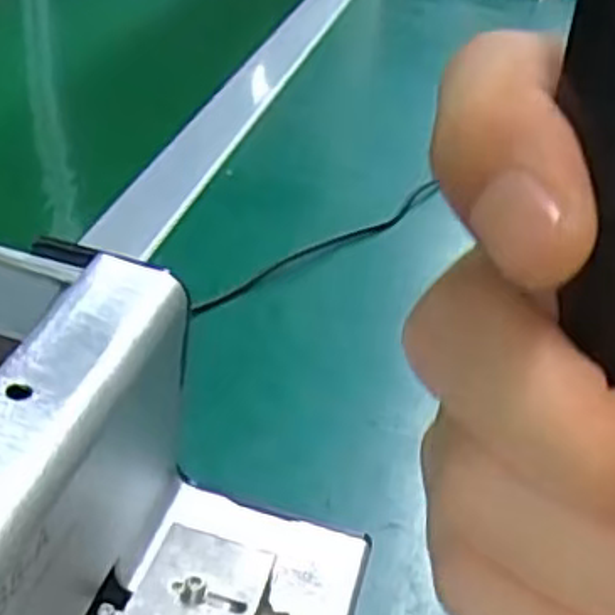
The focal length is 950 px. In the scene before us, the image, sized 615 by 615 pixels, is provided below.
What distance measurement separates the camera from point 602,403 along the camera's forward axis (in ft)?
0.418

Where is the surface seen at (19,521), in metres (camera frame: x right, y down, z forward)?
(-0.048, 0.035, 0.155)

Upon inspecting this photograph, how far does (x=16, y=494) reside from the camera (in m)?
0.158

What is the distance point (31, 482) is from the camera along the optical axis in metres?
0.160

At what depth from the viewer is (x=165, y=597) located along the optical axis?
196 mm

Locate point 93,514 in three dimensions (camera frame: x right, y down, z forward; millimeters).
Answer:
(-53, 52, 235)

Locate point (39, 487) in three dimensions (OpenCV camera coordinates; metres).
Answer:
(-0.046, 0.031, 0.161)

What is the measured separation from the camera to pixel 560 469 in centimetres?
12.8

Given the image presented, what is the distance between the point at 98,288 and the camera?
8.09 inches

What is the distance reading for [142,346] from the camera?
7.74 inches

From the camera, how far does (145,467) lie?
0.245 meters

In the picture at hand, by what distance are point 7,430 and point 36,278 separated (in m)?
0.062

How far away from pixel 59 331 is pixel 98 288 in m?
0.017

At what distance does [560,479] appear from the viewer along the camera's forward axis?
0.128 metres
